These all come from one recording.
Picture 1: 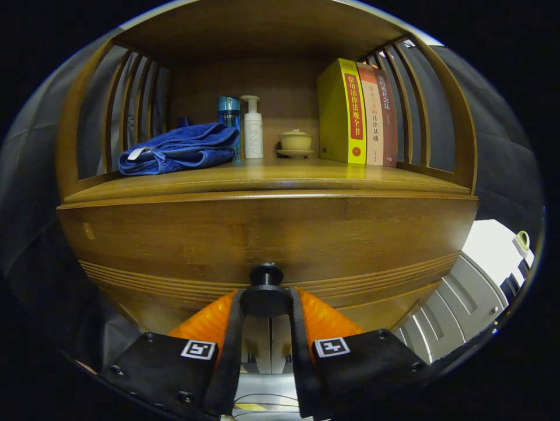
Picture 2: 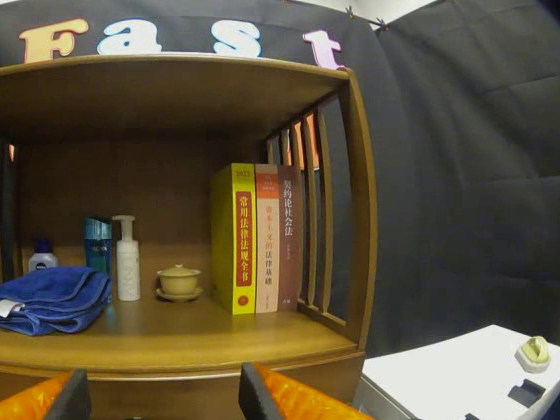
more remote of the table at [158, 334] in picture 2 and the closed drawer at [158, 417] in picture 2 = The table.
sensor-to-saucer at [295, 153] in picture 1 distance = 42.6 centimetres.
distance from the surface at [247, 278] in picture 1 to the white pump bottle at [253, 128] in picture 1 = 42.8 centimetres.
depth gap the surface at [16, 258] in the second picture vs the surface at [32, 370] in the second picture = 28.4 centimetres.
